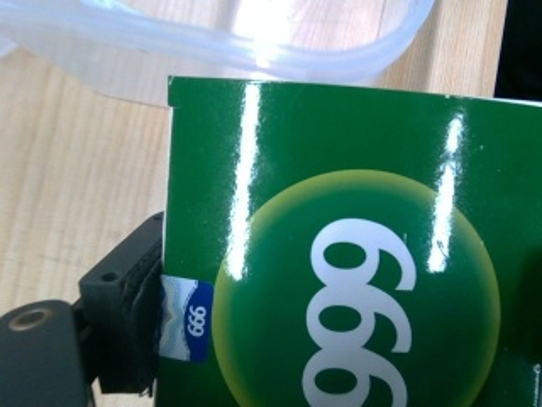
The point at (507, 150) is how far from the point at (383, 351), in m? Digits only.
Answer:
0.046
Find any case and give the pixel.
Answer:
(224, 46)
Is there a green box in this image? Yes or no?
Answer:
Yes
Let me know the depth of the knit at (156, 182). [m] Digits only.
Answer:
No knit in this image
